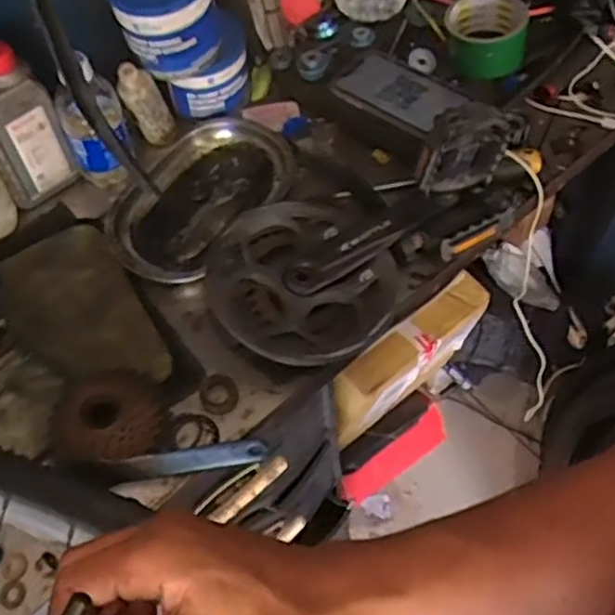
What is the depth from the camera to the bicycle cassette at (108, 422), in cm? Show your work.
Opposite edges: (51, 419), (167, 419)
Real span parallel to the image plane: about 10.4 cm
Apparent span = 167 - 51 = 116 px
Focal length: about 720 px
Depth = focal length * real span / apparent span = 720 * 10.4 / 116 = 64.6 cm
